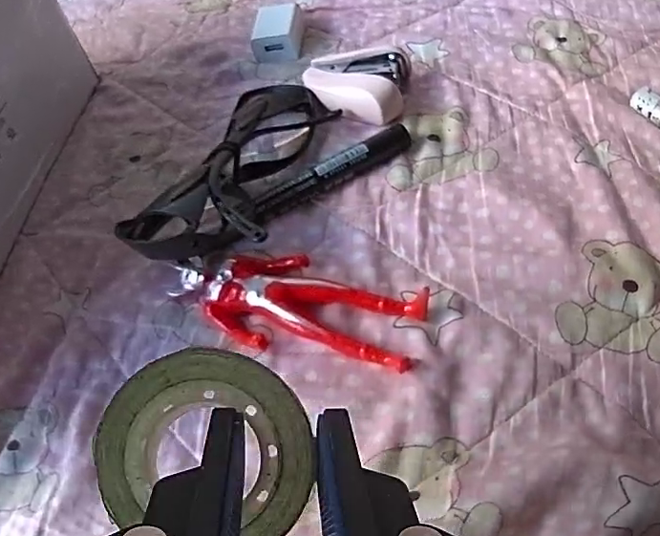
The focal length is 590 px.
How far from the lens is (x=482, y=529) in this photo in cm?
18.3

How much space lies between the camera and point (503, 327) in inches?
9.29

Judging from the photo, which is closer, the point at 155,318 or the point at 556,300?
the point at 556,300

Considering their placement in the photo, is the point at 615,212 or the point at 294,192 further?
the point at 294,192

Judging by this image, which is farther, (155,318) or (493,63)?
(493,63)

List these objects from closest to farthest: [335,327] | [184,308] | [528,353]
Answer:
[528,353] → [335,327] → [184,308]

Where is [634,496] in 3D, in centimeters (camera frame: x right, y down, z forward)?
(10.7, 7.7, 17.3)

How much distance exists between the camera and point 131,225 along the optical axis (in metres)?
0.255

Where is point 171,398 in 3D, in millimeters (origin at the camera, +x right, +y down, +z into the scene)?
(-34, 28, 121)

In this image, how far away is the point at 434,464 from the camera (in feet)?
0.682

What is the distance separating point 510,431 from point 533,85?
0.677ft

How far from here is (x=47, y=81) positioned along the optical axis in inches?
13.51

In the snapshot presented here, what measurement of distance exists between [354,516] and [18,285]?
27.8cm

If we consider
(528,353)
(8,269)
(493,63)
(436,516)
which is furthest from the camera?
(493,63)

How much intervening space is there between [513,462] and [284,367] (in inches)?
3.99

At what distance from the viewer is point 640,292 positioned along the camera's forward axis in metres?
0.232

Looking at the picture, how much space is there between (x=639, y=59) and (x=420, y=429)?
27.0 cm

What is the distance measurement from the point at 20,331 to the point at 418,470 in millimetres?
211

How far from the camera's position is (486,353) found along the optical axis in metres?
0.231

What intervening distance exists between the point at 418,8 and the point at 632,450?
320 millimetres

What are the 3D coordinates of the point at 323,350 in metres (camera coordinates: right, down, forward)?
(-0.003, 0.034, 0.245)

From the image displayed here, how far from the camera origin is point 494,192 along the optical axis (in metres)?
0.274

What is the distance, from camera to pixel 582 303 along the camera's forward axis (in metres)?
0.236
